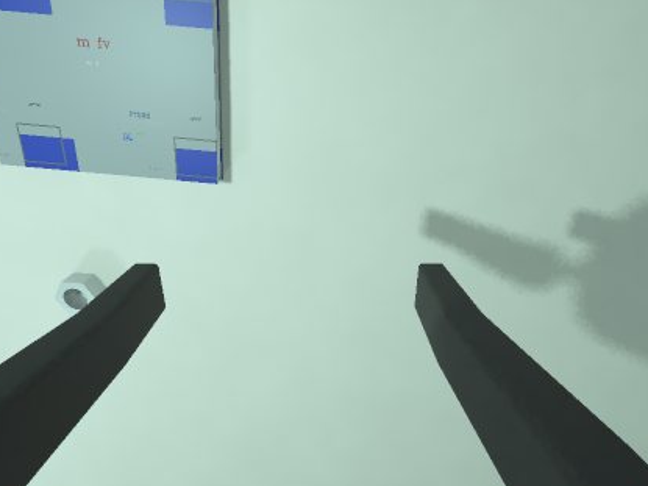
Q: How far into the scene is pixel <78, 210>, counting from the camera? Tell me briefly.
A: Looks like 314 millimetres.
Q: What is the Euclidean distance between pixel <333, 53> and the book at <91, 10>? Tell me briefly.
A: Around 157 millimetres, point to point.
Q: Say the depth of the book at <91, 10>. Answer in a sentence.
A: I'd estimate 241 millimetres.
